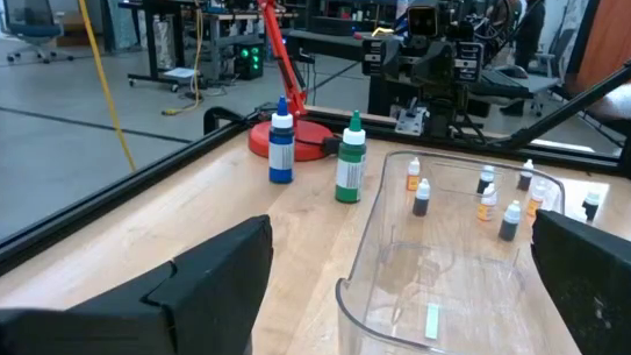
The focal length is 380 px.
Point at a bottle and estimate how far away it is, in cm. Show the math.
Position in the image: (352, 150)
Edges: (347, 202), (355, 110)
Apparent size = √((355 − 347)² + (202 − 110)²) = 92 px
Physical size ≈ 11.7 cm
Distance = focal length × physical size / apparent size = 380 × 11.7 / 92 = 48.3 cm
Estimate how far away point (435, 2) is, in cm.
52.4
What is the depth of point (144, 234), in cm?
38.0
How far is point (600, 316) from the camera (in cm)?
7.8
